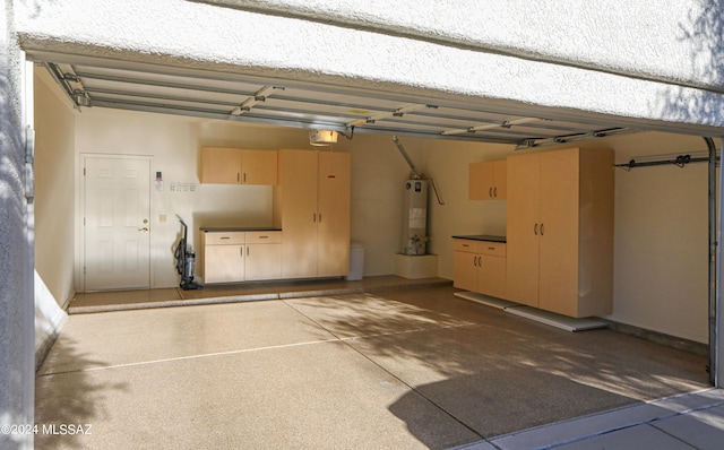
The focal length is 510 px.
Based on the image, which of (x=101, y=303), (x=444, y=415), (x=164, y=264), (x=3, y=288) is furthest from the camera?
(x=164, y=264)

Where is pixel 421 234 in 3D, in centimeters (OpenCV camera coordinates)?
(115, 19, 985)

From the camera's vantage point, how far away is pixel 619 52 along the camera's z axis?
10.3 feet

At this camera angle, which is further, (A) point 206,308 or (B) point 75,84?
(A) point 206,308

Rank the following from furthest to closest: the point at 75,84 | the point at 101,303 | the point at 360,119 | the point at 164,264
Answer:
the point at 164,264 > the point at 101,303 > the point at 360,119 > the point at 75,84

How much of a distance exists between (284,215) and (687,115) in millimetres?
6189

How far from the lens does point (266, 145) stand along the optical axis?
884 cm

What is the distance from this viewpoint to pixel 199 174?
8414 millimetres

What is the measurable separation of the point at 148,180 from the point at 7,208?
6.76 m

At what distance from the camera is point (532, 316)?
6695 mm

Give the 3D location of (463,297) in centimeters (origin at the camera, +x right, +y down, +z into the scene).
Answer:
(162, 117, 811)

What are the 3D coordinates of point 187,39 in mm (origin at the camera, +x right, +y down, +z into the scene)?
(-700, -746, 2031)

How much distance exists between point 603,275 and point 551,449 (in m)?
3.64

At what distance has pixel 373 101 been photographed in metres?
4.68

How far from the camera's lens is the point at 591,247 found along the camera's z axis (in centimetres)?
618

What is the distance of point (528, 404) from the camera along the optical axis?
3.86 m

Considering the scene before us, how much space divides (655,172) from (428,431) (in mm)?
4272

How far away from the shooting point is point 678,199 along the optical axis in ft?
18.2

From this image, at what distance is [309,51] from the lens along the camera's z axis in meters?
2.27

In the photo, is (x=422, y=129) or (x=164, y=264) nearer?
(x=422, y=129)

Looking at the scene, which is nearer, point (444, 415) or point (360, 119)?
point (444, 415)

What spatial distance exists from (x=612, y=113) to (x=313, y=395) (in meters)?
2.94

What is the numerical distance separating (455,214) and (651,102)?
19.8ft
